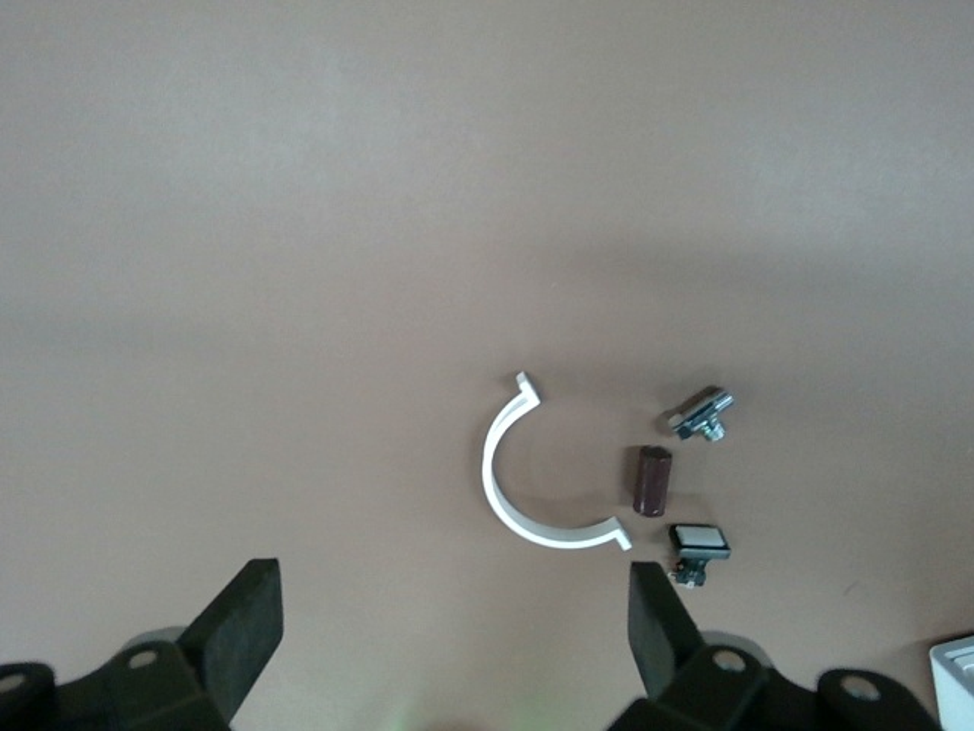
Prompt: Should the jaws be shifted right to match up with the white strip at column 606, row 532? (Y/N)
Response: Y

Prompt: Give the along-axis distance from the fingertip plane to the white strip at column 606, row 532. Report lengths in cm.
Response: 39

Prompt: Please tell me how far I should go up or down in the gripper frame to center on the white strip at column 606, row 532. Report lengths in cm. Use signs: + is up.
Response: -13

